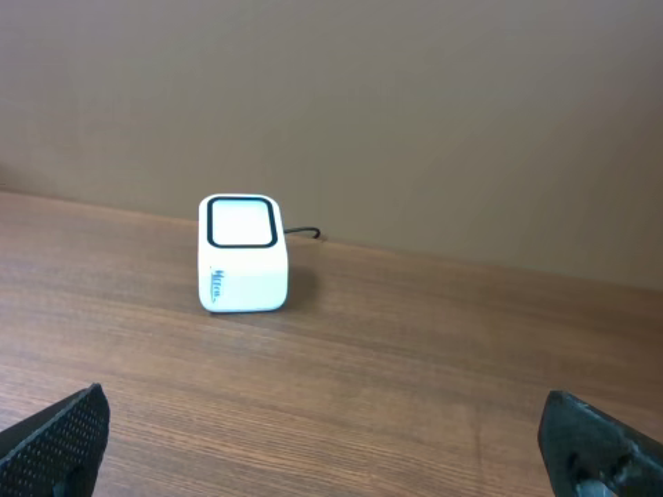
Operator: depth of the surface at (575, 75)
Robot: Around 51.0 cm.
Operator: At what distance from the camera does the surface at (169, 138) appear?
Robot: Close to 62.5 cm.
Operator: how far apart the surface at (217, 162) and the surface at (607, 361)
Robot: Approximately 52.4 cm.
Operator: Please compute the straight-line distance between the surface at (597, 441) and the surface at (575, 75).
Robot: Roughly 54.3 cm.
